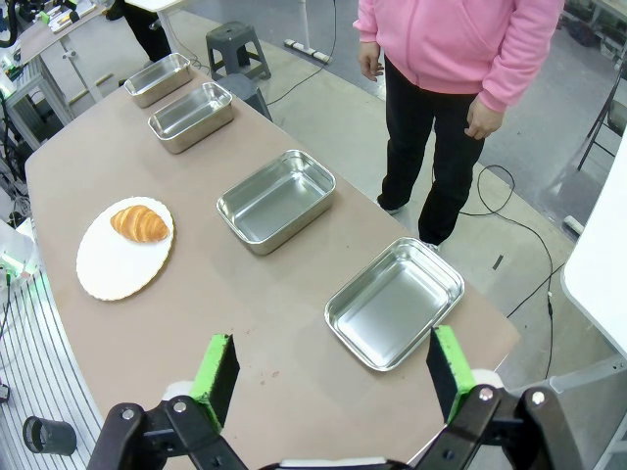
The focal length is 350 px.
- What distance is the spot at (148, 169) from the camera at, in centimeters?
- 71.0 centimeters
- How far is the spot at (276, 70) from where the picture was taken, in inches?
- 94.7 inches
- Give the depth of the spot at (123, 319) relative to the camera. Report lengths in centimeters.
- 54.1 centimeters
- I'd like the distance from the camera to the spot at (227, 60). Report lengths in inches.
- 80.0 inches
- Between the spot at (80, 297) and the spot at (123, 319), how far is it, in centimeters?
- 12.5 centimeters
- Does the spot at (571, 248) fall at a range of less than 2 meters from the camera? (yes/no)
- Yes
